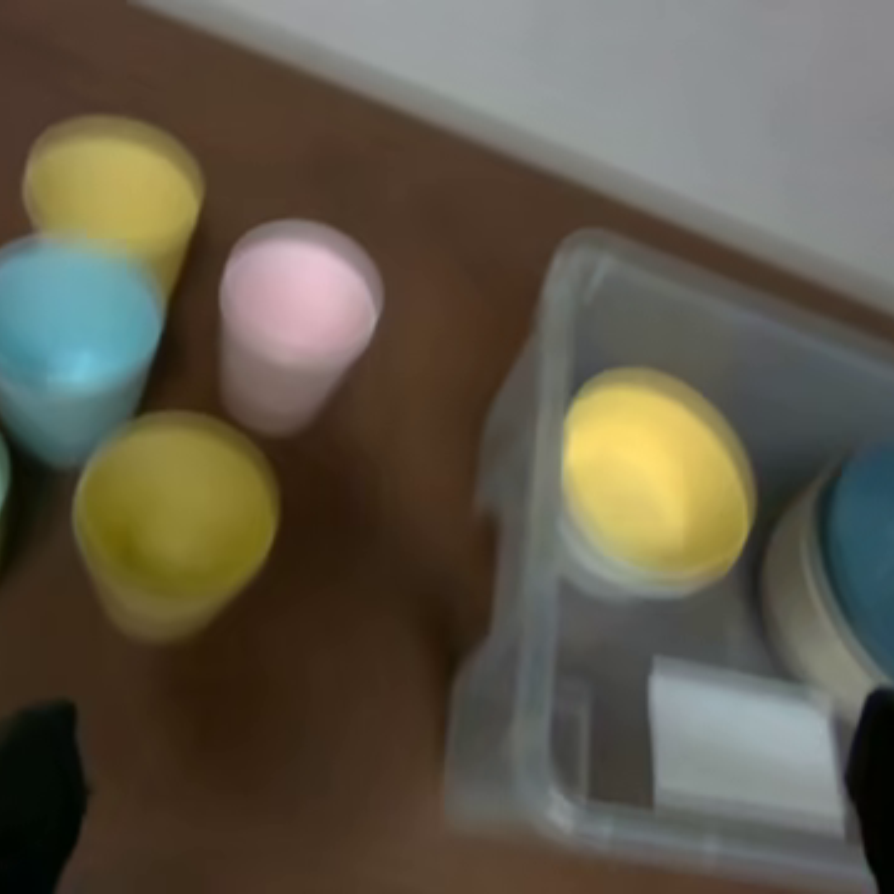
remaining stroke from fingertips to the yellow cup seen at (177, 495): 24.5 cm.
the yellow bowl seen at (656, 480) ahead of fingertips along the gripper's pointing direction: 36.4 cm.
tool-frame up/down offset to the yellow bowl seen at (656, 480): 16.3 cm down.
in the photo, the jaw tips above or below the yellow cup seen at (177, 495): Below.
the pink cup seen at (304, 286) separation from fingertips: 35.6 cm.
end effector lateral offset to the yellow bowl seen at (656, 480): 12.6 cm to the right.
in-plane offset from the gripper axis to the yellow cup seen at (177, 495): 12.2 cm to the left / 10.6 cm down.
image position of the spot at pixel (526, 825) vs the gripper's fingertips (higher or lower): Lower.
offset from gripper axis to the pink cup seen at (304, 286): 7.7 cm to the left / 3.8 cm down.
